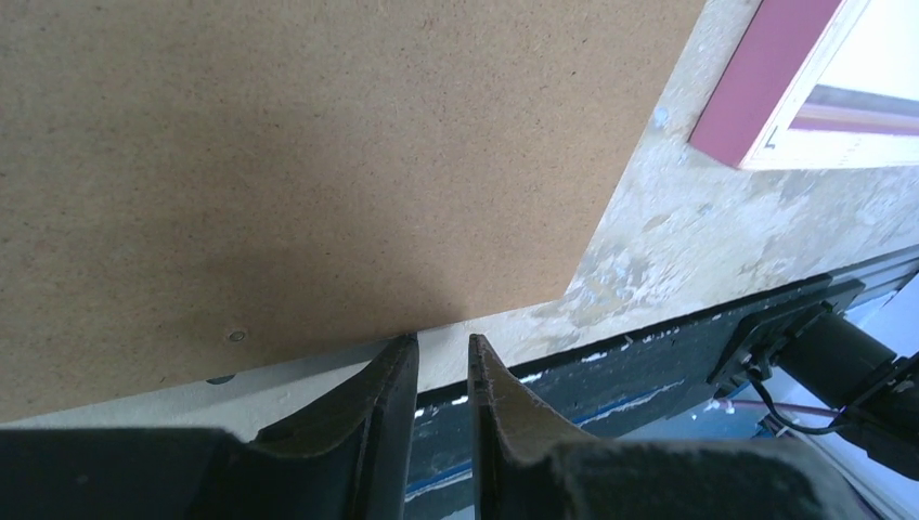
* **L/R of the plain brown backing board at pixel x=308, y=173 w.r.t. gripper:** left
